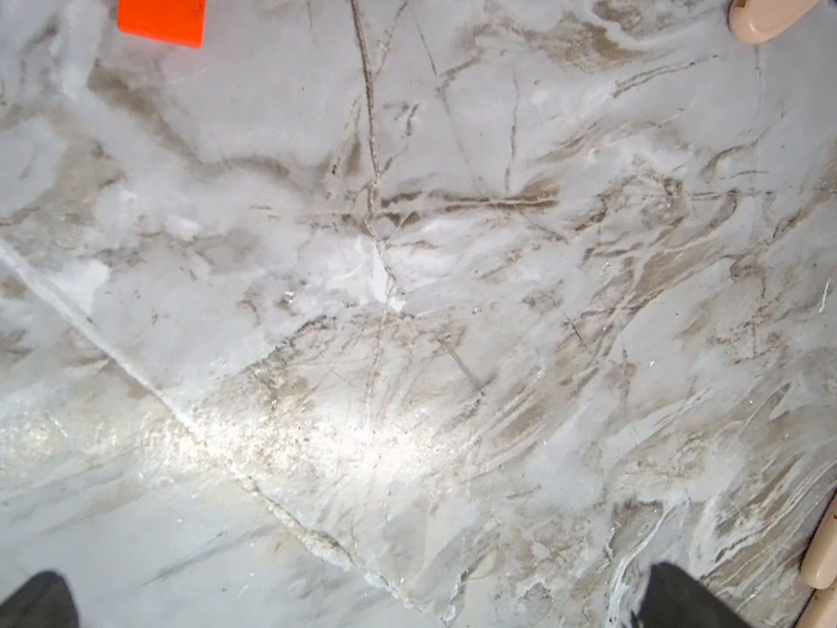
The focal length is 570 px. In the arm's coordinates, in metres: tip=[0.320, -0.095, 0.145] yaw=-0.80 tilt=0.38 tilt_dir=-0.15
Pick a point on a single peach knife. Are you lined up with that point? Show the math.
Single peach knife: at (776, 5)
Going straight down, the gripper lands at: (250, 328)
Offset right in the picture ≈ 0.218 m
Offset up in the picture ≈ 0.113 m
Picture right, in the arm's axes = (cos(yaw), sin(yaw)) = (cos(-0.80), sin(-0.80)) = (0.697, -0.717)
Picture up, in the arm's axes = (-sin(yaw), cos(yaw)) = (0.717, 0.697)
Move = offset right × picture right + offset up × picture up = 0.218 × (0.697, -0.717) + 0.113 × (0.717, 0.697) = (0.233, -0.078) m
Target = tip + move = (0.320, -0.095) + (0.233, -0.078) = (0.553, -0.173) m
Distance to move = √(0.233² + (-0.078)²) = 0.246 m
Lined up (within 0.02 m)? 0.246 ≥ 0.02, so no
